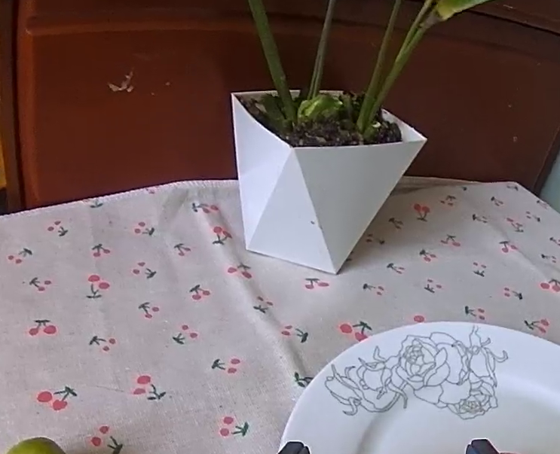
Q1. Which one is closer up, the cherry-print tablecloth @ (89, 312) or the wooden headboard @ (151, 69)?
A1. The cherry-print tablecloth.

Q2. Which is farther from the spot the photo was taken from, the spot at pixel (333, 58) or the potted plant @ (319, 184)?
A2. The spot at pixel (333, 58).

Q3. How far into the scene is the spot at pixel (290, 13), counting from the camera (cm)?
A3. Roughly 31.5 centimetres.

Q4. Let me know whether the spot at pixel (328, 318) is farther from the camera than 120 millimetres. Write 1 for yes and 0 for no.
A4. 1

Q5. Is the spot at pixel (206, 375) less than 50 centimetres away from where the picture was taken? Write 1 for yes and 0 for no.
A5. 1

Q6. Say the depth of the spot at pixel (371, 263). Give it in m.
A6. Roughly 0.340 metres.

